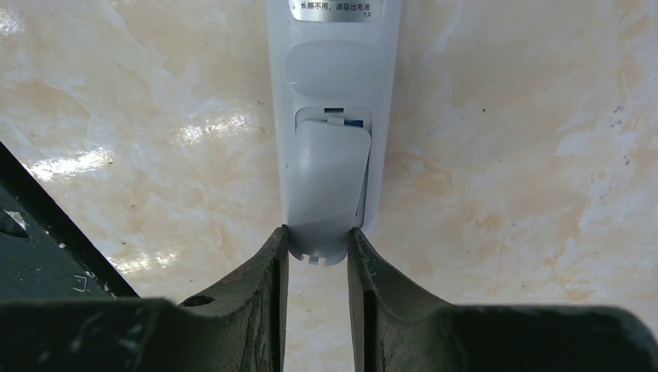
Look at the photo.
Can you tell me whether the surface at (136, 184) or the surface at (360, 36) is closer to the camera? It looks like the surface at (360, 36) is nearer.
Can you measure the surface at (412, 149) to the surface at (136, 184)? Just about 5.0 in.
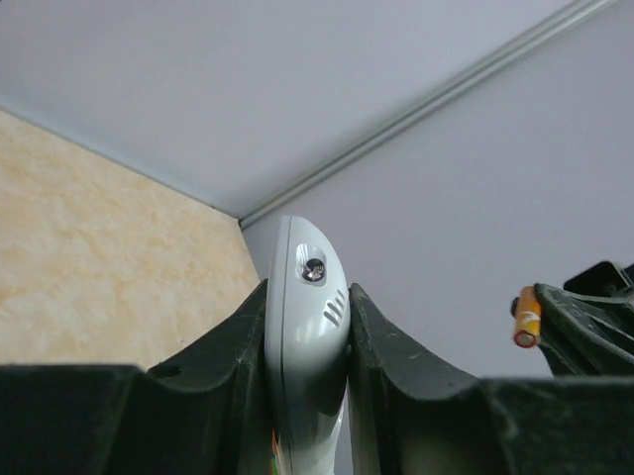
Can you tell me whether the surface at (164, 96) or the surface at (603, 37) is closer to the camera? It looks like the surface at (164, 96) is nearer.
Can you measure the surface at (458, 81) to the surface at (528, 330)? Just about 30.3 in.
